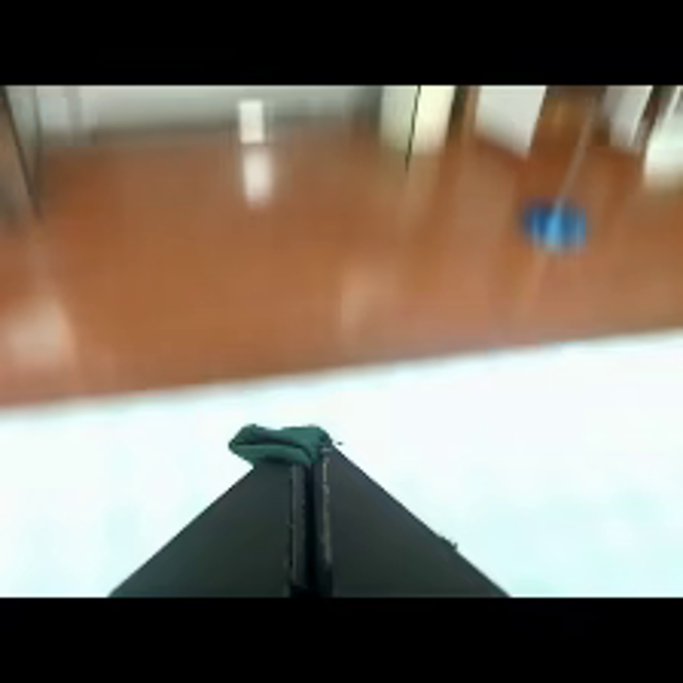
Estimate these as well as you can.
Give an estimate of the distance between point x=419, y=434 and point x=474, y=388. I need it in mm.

108 millimetres

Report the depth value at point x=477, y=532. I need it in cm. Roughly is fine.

76 centimetres

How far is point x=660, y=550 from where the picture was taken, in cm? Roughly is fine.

75 centimetres

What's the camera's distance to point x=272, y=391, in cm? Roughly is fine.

88 centimetres

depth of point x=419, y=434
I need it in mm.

847 millimetres

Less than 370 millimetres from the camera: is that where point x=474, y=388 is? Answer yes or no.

no

